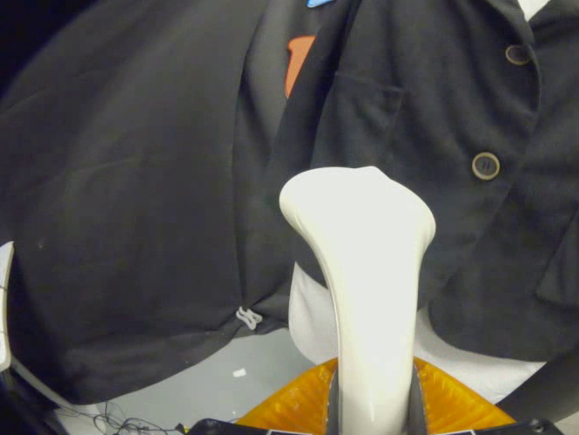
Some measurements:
Prompt: farther from camera: the point at [515, 210] or the point at [430, 158]?
Response: The point at [430, 158].

Prompt: farther from camera: the point at [328, 130] or the point at [512, 268]?
Response: The point at [328, 130].

Prompt: farther from camera: the point at [469, 112] or the point at [325, 102]?
Response: The point at [325, 102].

